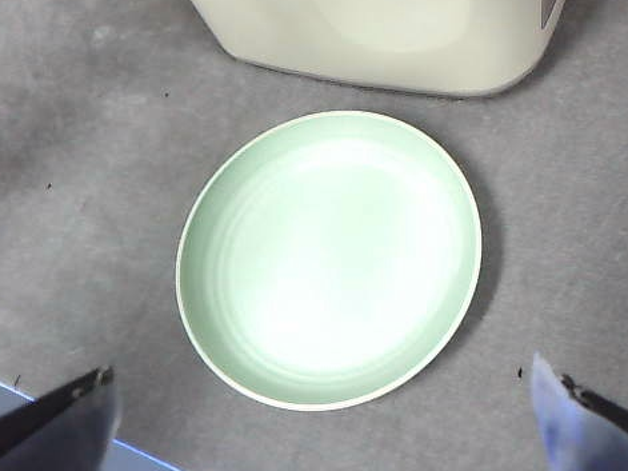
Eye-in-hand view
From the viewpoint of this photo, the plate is 397 millimeters away.
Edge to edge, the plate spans 197 millimeters.
